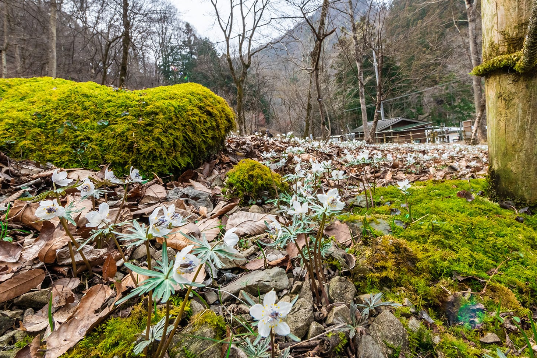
The gray rock @ [257, 283] and the mossy rock @ [253, 182]: which of them is farther from the lens?

the mossy rock

Let me know the depth of the dry brown leaf @ [79, 321]. (Unit: mm) No need to be exact.

approx. 192 mm

How wide should I open the fingers to get around the small stone @ [388, 331]? (Unit: mm) No need to be exact.

approx. 26 mm

How long is the mossy rock @ [253, 182]? (Unit: mm) No need to be exact.

approx. 83 mm

what depth is the small stone @ [388, 331] at
(Unit: mm) No need to be exact.

approx. 196 mm

